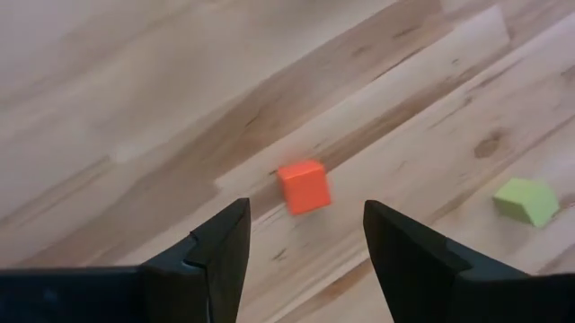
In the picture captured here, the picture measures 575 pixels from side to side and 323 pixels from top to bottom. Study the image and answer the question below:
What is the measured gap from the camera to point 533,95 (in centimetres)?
26.4

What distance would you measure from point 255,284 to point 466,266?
0.198 m

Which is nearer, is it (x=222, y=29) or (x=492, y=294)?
(x=492, y=294)

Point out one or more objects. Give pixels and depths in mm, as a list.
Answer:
- cube (303,185): 200 mm
- lime green block (527,199): 252 mm

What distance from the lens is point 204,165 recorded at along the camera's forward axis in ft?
0.681

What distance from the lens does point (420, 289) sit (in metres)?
0.071

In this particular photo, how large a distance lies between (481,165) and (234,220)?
0.261 metres

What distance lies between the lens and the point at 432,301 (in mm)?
66

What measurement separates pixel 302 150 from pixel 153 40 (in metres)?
0.126

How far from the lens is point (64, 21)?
0.582ft

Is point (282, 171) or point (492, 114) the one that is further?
point (492, 114)

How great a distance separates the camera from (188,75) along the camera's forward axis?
0.196m

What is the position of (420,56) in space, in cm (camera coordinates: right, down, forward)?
(10.6, -8.7, 23.3)

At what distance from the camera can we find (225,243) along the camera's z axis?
2.96 inches

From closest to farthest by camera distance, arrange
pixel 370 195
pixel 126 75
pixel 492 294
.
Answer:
pixel 492 294 → pixel 126 75 → pixel 370 195

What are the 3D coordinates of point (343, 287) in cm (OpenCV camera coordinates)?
(4.7, 10.7, 25.2)

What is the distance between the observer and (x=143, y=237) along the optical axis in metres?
0.205

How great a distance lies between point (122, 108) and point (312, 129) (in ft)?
0.432
